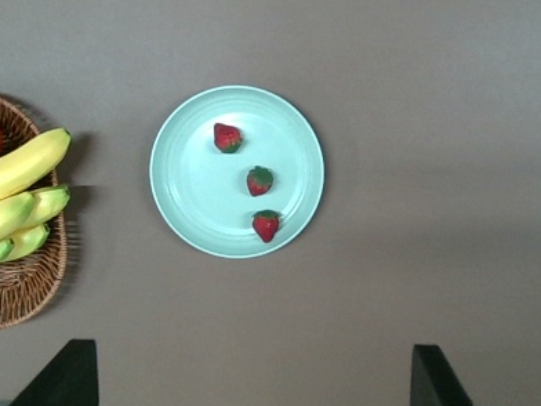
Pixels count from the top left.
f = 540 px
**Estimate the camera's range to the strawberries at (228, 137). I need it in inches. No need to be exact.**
Estimated at 24 inches.

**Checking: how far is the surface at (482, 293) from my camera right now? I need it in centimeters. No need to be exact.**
Approximately 65 centimeters.

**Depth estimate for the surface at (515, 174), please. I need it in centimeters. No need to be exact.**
About 63 centimeters.

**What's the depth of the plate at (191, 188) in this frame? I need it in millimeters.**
Looks like 637 millimeters.

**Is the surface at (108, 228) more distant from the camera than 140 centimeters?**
No.

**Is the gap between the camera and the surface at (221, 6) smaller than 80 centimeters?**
Yes.

